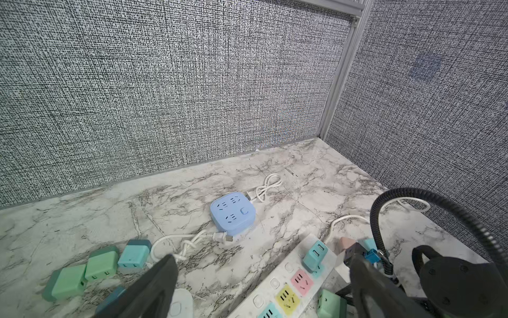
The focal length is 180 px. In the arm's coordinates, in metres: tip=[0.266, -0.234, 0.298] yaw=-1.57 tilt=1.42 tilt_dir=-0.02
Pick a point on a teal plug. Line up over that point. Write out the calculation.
Teal plug: at (316, 253)
Spot straight below the gripper: below the picture
Gap right in the picture ≈ 0.136 m
Gap up in the picture ≈ 0.130 m
Picture right, in the arm's axes = (cos(yaw), sin(yaw)) = (cos(-1.57), sin(-1.57)) = (0.001, -1.000)
Picture up, in the arm's axes = (-sin(yaw), cos(yaw)) = (1.000, 0.001)
Move = gap right * picture right + gap up * picture up = 0.136 * (0.001, -1.000) + 0.130 * (1.000, 0.001) = (0.130, -0.136) m
New position = tip + move = (0.266, -0.234) + (0.130, -0.136) = (0.396, -0.370) m
Distance to move = sqrt(0.130^2 + (-0.136)^2) = 0.188 m
Lined up to begin with (within 0.02 m)? 0.188 >= 0.02, so no
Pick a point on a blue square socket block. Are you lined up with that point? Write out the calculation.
Blue square socket block: at (233, 213)
Spot straight below the gripper: below the picture
Gap right in the picture ≈ -0.030 m
Gap up in the picture ≈ 0.233 m
Picture right, in the arm's axes = (cos(yaw), sin(yaw)) = (cos(-1.57), sin(-1.57)) = (0.001, -1.000)
Picture up, in the arm's axes = (-sin(yaw), cos(yaw)) = (1.000, 0.001)
Move = gap right * picture right + gap up * picture up = -0.030 * (0.001, -1.000) + 0.233 * (1.000, 0.001) = (0.233, 0.030) m
New position = tip + move = (0.266, -0.234) + (0.233, 0.030) = (0.499, -0.204) m
Distance to move = sqrt(0.233^2 + 0.030^2) = 0.235 m
Lined up (within 0.02 m)? 0.235 >= 0.02, so no
